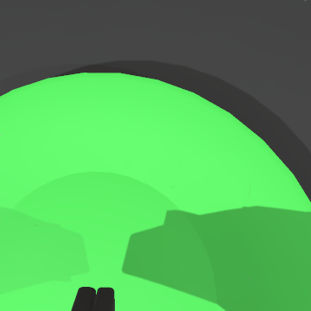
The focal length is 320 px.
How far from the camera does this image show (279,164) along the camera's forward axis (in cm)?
12.7

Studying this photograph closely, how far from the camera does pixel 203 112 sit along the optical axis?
0.135 metres

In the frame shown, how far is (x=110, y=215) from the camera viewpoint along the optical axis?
0.482ft

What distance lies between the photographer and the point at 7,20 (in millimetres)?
179

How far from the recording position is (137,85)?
13.9cm

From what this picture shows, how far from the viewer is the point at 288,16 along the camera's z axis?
166 millimetres

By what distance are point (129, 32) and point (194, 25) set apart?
35mm

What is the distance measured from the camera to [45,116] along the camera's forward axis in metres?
0.146

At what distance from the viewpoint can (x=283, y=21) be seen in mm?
166

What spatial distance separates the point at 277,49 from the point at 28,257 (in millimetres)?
156

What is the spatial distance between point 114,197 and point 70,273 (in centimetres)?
4.0

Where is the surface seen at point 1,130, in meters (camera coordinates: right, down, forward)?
(-0.072, -0.012, 0.145)

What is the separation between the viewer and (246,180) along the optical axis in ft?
0.435

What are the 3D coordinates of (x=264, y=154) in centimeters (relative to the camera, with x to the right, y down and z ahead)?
(4.2, 0.0, 12.8)

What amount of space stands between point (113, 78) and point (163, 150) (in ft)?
0.127

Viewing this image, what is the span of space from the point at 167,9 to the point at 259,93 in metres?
0.066

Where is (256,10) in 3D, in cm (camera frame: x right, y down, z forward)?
(5.1, -7.4, 16.8)
